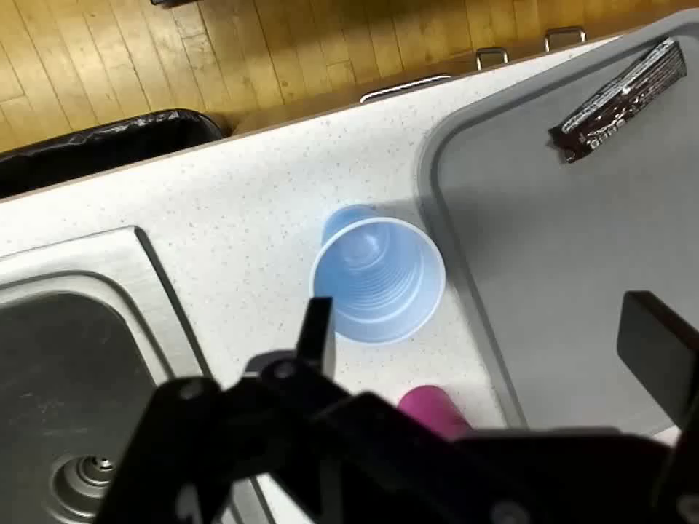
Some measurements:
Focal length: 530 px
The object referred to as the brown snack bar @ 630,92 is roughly 12.3 cm long.
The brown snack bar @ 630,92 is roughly 3.5 cm across.
